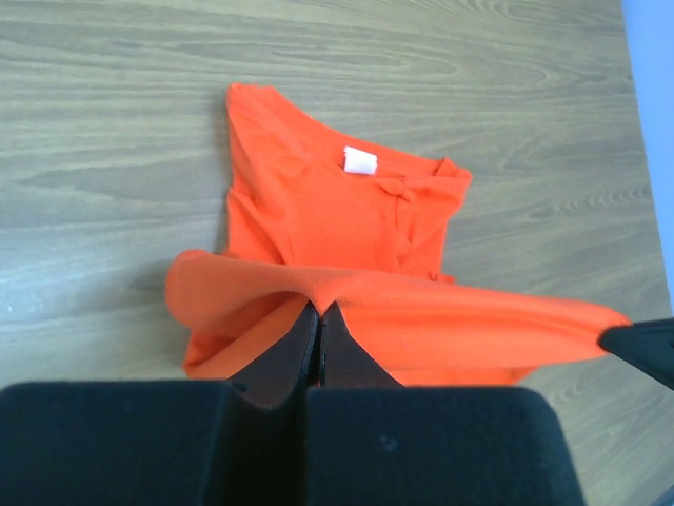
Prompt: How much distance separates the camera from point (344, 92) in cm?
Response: 36.1cm

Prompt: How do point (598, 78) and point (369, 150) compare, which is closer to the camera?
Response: Point (369, 150)

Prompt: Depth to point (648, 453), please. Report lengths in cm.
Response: 54.4cm

